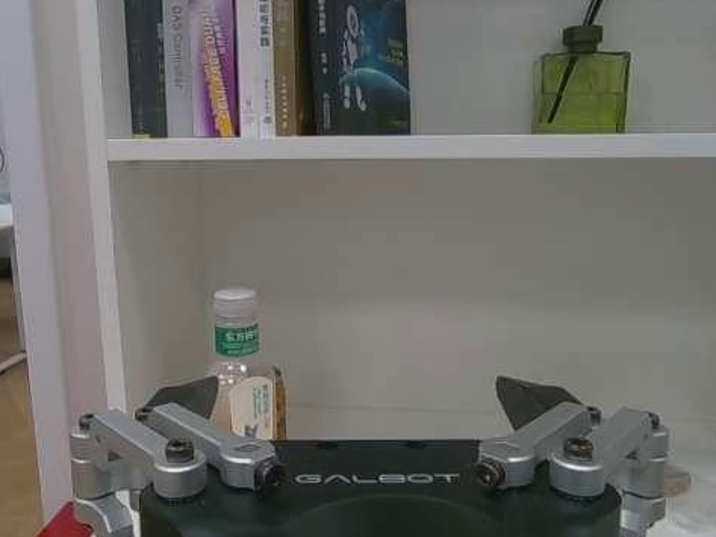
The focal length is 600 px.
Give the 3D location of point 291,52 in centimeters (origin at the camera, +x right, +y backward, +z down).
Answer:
(-5.7, -50.4, -18.6)

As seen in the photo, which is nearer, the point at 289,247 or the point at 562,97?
the point at 562,97

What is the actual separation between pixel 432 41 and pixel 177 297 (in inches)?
16.22

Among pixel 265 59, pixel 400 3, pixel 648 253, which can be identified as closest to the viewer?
pixel 265 59

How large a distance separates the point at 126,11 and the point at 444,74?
351mm

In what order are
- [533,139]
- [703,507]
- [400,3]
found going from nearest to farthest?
[533,139] → [703,507] → [400,3]

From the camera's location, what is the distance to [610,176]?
0.70 m

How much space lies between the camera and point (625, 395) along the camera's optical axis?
2.472 feet

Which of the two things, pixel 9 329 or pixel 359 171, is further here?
pixel 9 329

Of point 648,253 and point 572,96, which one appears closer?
point 572,96

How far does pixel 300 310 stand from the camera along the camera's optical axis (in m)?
0.76

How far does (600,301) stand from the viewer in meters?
0.73

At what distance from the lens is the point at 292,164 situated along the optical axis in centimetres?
72.5

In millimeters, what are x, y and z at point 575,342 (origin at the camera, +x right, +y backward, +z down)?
(266, -745, 90)

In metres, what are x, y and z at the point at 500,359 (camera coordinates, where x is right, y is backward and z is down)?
(0.177, -0.756, 0.113)

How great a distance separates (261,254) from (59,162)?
0.958ft

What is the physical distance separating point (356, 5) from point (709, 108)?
0.42m

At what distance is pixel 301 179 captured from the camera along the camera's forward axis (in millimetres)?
728

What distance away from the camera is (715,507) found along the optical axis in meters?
0.57

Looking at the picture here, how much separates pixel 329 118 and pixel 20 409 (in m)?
2.23

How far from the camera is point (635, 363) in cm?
74.5

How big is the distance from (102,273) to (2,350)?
3.29 m

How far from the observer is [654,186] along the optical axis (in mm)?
701
